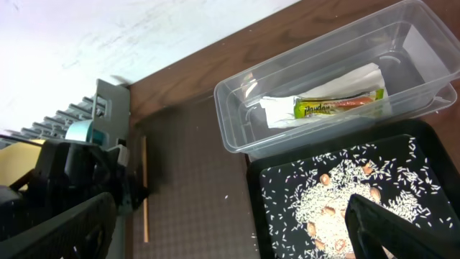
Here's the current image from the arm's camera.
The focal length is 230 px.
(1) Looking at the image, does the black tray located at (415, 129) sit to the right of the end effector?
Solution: yes
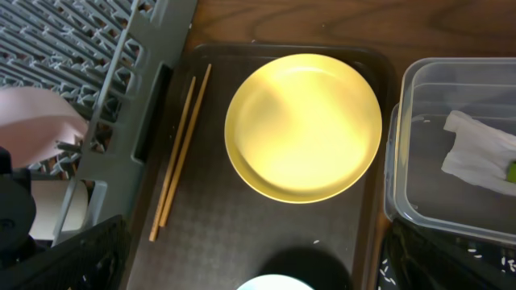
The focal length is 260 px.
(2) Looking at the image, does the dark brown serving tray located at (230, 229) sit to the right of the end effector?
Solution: no
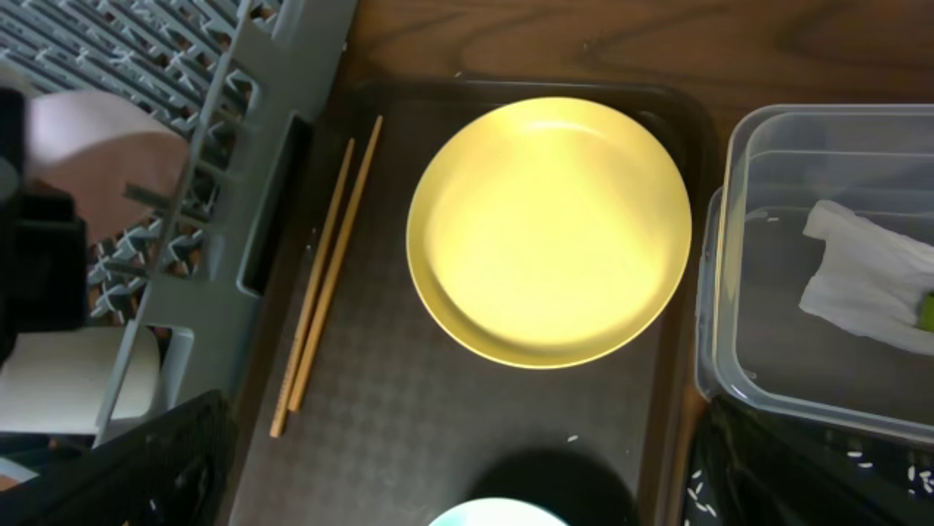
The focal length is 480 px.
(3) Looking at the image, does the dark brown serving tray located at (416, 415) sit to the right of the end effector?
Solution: no
